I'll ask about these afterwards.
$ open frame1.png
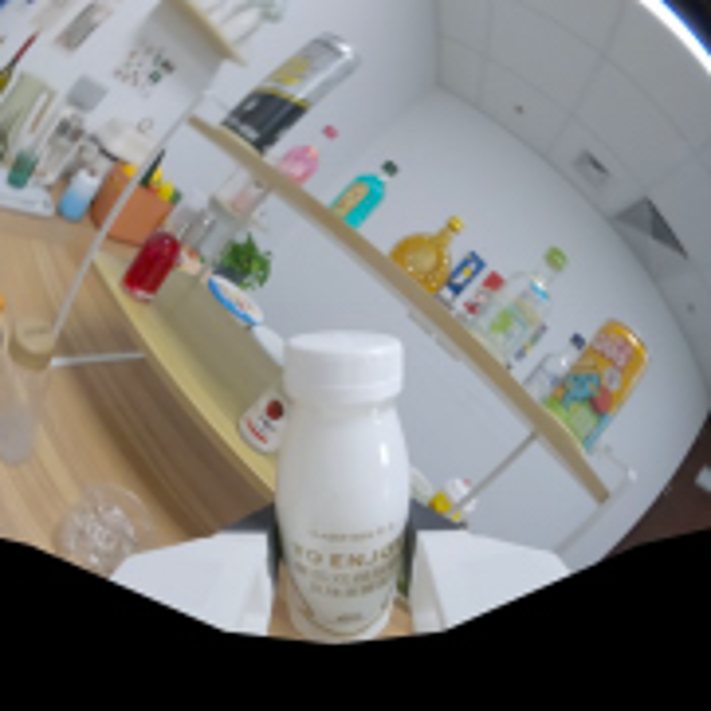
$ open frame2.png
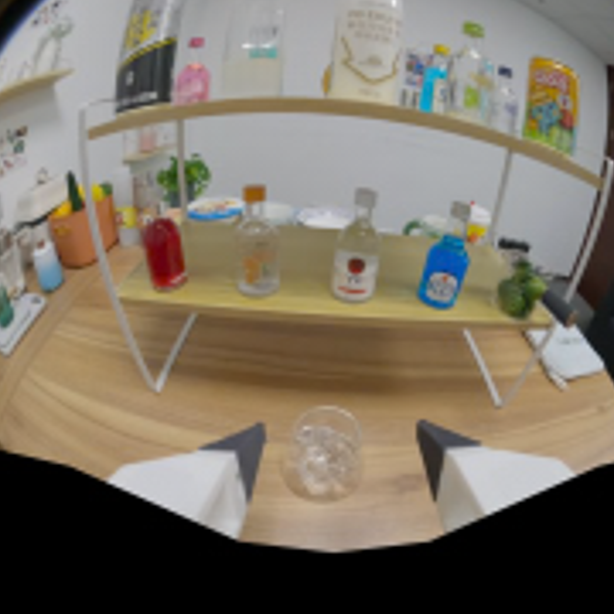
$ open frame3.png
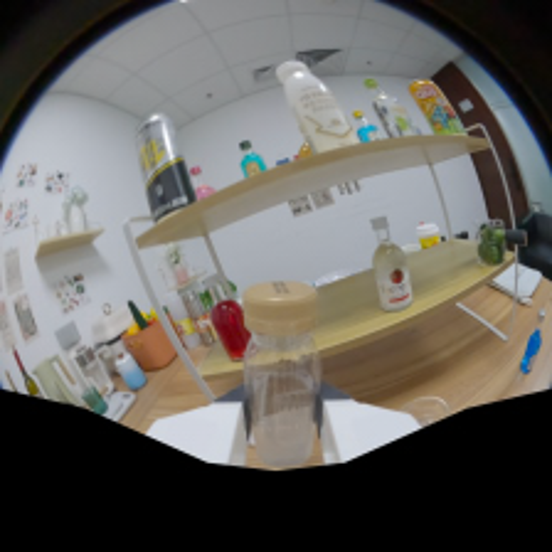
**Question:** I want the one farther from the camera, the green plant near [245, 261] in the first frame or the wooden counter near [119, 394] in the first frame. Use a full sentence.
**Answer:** Of the green plant near [245, 261] in the first frame and the wooden counter near [119, 394] in the first frame, the one with the larger depth is the green plant.

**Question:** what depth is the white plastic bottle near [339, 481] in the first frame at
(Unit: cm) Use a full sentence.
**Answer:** Along the camera's viewing axis, the white plastic bottle near [339, 481] in the first frame is 8.8cm out.

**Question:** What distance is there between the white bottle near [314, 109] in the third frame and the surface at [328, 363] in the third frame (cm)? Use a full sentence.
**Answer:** The white bottle near [314, 109] in the third frame and the surface at [328, 363] in the third frame sit about 42.4cm from each other.

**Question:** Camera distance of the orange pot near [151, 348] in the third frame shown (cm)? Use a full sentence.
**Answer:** The depth of the orange pot near [151, 348] in the third frame shown is 59.2cm.

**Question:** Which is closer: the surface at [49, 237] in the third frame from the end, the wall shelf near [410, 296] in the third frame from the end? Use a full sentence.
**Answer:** Of the surface at [49, 237] in the third frame from the end and the wall shelf near [410, 296] in the third frame from the end, the shallower in depth is the wall shelf near [410, 296] in the third frame from the end.

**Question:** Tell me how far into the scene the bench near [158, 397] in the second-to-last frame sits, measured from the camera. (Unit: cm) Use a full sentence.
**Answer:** Measured from the camera, the bench near [158, 397] in the second-to-last frame is 35.4cm away.

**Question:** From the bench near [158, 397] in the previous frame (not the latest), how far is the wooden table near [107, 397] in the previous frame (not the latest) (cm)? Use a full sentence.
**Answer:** The 3D distance between the bench near [158, 397] in the previous frame (not the latest) and the wooden table near [107, 397] in the previous frame (not the latest) comes to 8.6cm.

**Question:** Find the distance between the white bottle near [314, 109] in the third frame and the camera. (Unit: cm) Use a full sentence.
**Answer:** As far as I can tell, the white bottle near [314, 109] in the third frame is 16.2cm from the camera.

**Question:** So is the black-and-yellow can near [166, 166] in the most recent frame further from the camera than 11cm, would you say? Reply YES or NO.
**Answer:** YES

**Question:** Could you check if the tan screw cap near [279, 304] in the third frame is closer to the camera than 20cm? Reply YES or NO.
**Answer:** YES

